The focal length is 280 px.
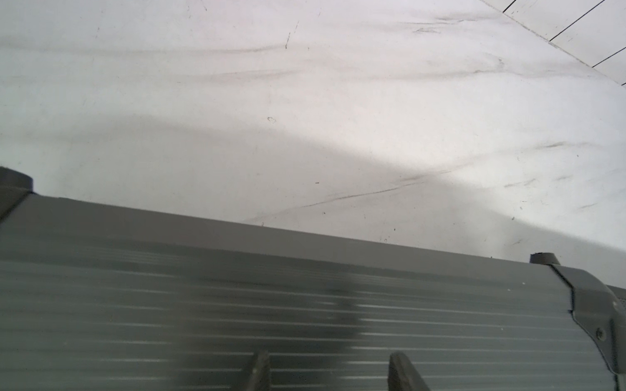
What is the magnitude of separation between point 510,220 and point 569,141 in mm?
141

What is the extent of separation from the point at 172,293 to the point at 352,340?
0.242ft

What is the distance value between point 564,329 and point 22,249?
239 millimetres

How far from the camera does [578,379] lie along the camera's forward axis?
0.14 metres

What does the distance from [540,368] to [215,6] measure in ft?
1.00

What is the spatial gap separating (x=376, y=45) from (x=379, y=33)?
1.4cm

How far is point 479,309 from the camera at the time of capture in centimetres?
13.4

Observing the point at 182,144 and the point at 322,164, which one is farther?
the point at 322,164

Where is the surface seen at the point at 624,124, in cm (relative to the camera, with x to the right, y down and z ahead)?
(40.3, -8.6, 36.8)

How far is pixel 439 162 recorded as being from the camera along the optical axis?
262mm

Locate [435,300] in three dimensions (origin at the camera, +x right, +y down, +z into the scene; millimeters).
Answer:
(57, 46, 129)

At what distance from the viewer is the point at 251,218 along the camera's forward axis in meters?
0.20

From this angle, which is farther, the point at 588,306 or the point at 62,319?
the point at 588,306

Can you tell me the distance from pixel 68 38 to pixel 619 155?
567mm

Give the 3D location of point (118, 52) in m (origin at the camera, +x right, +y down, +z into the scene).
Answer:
(-0.135, -0.093, 0.196)

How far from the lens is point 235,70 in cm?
22.0

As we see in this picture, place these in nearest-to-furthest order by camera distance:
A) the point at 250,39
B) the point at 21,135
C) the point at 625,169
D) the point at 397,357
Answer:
1. the point at 397,357
2. the point at 21,135
3. the point at 250,39
4. the point at 625,169

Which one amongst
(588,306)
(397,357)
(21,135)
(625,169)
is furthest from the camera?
(625,169)

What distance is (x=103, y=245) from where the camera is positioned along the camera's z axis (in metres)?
0.10

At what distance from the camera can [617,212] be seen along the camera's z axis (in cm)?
32.4

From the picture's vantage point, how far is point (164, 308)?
0.331 feet

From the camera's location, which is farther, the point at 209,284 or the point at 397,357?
the point at 209,284

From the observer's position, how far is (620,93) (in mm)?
381
